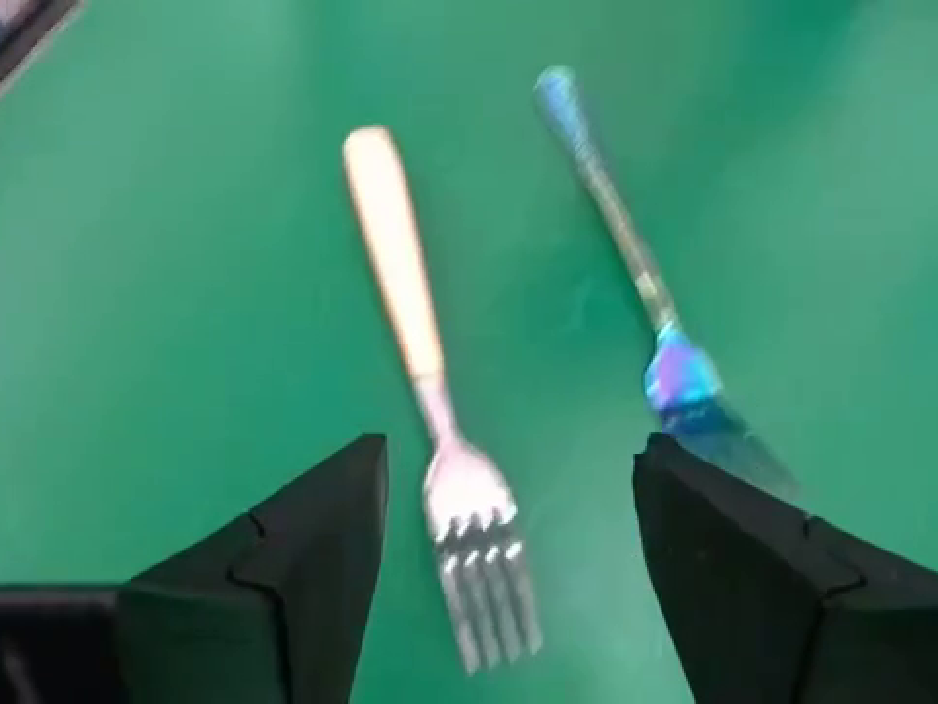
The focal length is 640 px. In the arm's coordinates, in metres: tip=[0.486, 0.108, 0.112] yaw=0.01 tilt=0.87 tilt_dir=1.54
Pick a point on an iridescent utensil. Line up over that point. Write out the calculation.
Iridescent utensil: pixel (702, 421)
Where the gripper would land: (463, 579)
Gap right in the picture ~ 0.091 m
Gap up in the picture ~ 0.058 m
Picture right, in the arm's axes = (cos(yaw), sin(yaw)) = (cos(0.01), sin(0.01)) = (1.000, 0.010)
Picture up, in the arm's axes = (-sin(yaw), cos(yaw)) = (-0.010, 1.000)
Move = gap right * picture right + gap up * picture up = 0.091 * (1.000, 0.010) + 0.058 * (-0.010, 1.000) = (0.090, 0.059) m
New position = tip + move = (0.486, 0.108) + (0.090, 0.059) = (0.576, 0.167) m
Distance to move = sqrt(0.090**2 + 0.059**2) = 0.108 m
Already lined up (within 0.02 m)? 0.108 >= 0.02, so no
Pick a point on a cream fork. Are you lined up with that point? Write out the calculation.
Cream fork: pixel (468, 497)
Where the gripper would land: (463, 579)
Gap right in the picture ~ 0.001 m
Gap up in the picture ~ 0.026 m
Picture right, in the arm's axes = (cos(yaw), sin(yaw)) = (cos(0.01), sin(0.01)) = (1.000, 0.010)
Picture up, in the arm's axes = (-sin(yaw), cos(yaw)) = (-0.010, 1.000)
Move = gap right * picture right + gap up * picture up = 0.001 * (1.000, 0.010) + 0.026 * (-0.010, 1.000) = (0.001, 0.026) m
New position = tip + move = (0.486, 0.108) + (0.001, 0.026) = (0.487, 0.134) m
Distance to move = sqrt(0.001**2 + 0.026**2) = 0.026 m
Lined up (within 0.02 m)? 0.026 >= 0.02, so no
